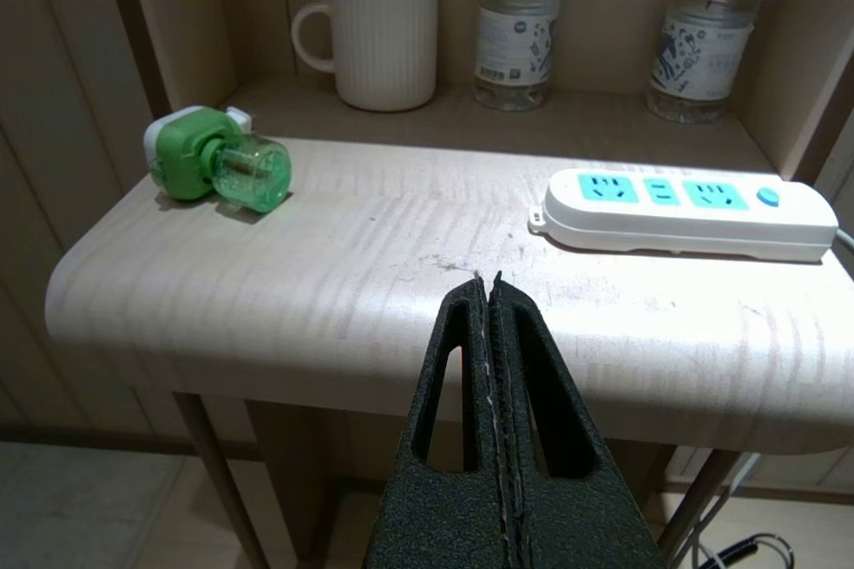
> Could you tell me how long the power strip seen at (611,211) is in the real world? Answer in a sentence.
Tip to tip, the power strip seen at (611,211) measures about 17.0 cm.
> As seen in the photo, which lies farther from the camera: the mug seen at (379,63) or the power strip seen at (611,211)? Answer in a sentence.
Ranking the mug seen at (379,63) and the power strip seen at (611,211) by depth, the farther comes out as the mug.
